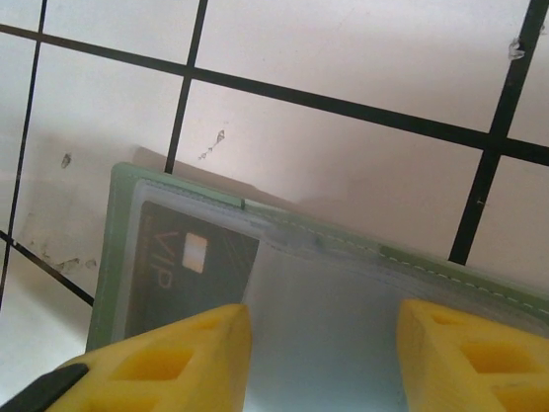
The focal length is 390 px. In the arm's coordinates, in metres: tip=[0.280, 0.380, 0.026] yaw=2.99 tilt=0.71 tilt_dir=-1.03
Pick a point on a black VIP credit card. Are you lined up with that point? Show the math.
Black VIP credit card: pixel (194, 263)
Spot straight below the gripper: (343, 311)
Gap right in the picture ≈ -0.051 m
Gap up in the picture ≈ 0.010 m
Picture right, in the arm's axes = (cos(yaw), sin(yaw)) = (cos(2.99), sin(2.99)) = (-0.989, 0.151)
Picture up, in the arm's axes = (-sin(yaw), cos(yaw)) = (-0.151, -0.989)
Move = gap right × picture right + gap up × picture up = -0.051 × (-0.989, 0.151) + 0.010 × (-0.151, -0.989) = (0.049, -0.018) m
Target = tip + move = (0.280, 0.380) + (0.049, -0.018) = (0.329, 0.362) m
Length of the move = √(0.049² + (-0.018)²) = 0.052 m
Lined up (within 0.02 m)? 0.052 ≥ 0.02, so no
